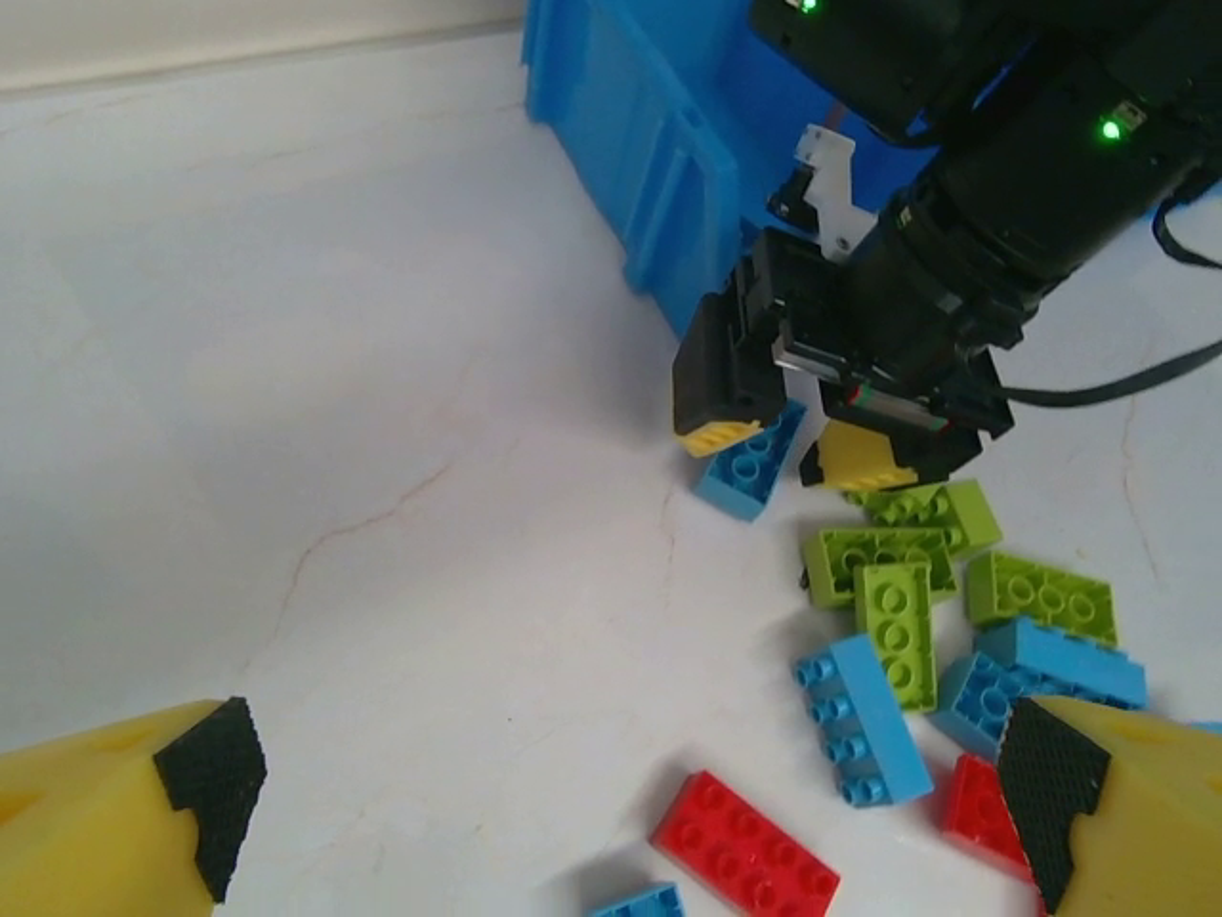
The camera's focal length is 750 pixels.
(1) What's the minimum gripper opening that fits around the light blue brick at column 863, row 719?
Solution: 0.035 m
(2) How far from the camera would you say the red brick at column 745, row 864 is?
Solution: 0.270 m
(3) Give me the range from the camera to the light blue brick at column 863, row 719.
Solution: 0.290 m
